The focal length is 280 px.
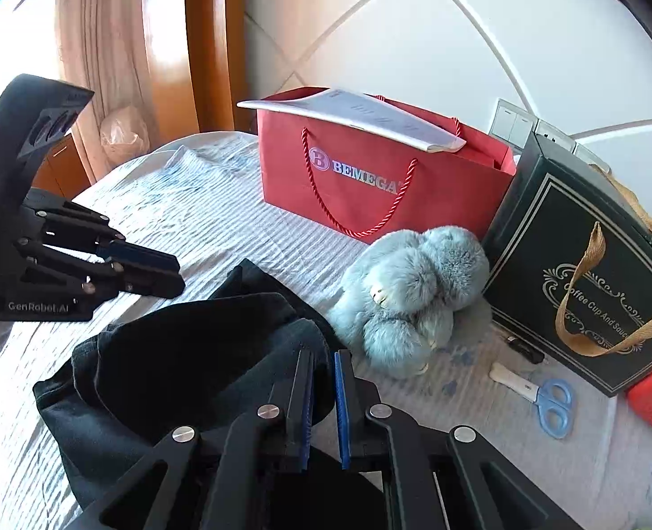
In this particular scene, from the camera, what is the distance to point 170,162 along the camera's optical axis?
469 mm

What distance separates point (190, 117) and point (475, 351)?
0.892 meters

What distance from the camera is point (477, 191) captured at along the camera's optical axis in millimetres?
202

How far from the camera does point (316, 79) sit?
567 millimetres

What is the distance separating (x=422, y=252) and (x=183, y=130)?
0.864 m

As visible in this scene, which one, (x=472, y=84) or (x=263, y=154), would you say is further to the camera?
(x=472, y=84)

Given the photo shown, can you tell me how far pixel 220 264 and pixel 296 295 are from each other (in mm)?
101

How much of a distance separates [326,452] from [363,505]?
0.052 m

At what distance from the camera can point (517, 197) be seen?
180mm

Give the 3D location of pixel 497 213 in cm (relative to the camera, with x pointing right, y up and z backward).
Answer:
(15.5, 5.0, -21.2)

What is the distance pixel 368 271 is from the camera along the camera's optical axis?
238 mm

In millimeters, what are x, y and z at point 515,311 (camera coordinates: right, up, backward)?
(195, -44, -232)

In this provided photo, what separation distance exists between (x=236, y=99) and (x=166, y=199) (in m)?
0.420

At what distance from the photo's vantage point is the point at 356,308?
224mm

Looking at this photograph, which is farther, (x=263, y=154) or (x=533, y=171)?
(x=263, y=154)

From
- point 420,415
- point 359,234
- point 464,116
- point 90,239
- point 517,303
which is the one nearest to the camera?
point 90,239

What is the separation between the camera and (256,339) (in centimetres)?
20.2

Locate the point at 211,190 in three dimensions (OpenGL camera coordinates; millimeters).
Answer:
(-181, 120, -400)

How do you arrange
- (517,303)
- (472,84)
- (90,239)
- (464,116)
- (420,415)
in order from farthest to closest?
(464,116) → (472,84) → (517,303) → (420,415) → (90,239)

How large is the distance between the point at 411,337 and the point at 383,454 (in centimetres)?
14.4

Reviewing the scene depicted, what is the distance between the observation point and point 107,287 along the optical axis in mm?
112

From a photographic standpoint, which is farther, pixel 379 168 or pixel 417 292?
pixel 379 168

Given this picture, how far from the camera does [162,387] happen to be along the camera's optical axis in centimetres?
17.1
